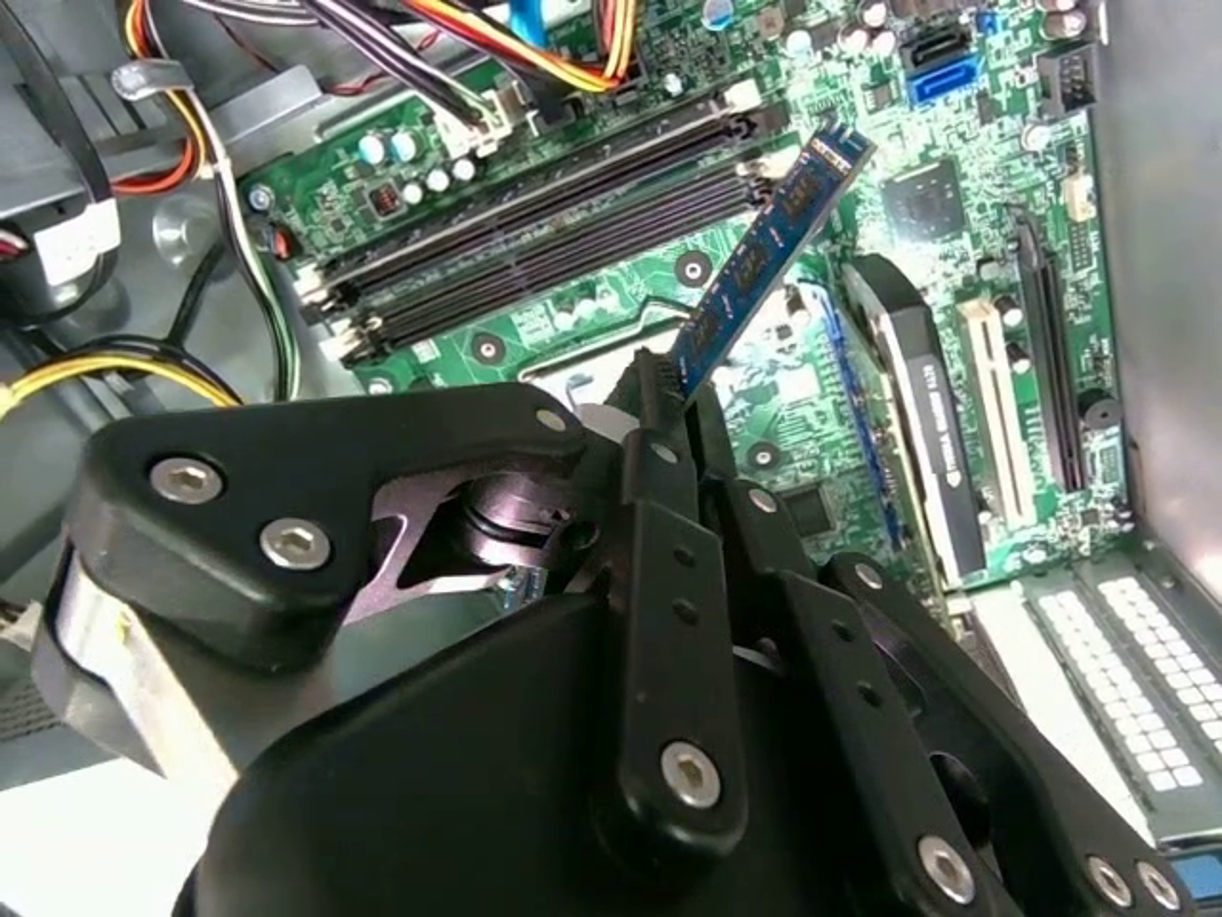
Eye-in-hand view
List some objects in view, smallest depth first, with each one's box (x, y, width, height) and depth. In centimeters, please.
yellow cable: [411, 0, 206, 92]; 18.0 cm
yellow cable: [0, 355, 241, 63]; 21.1 cm
green motherboard: [246, 0, 884, 606]; 22.5 cm

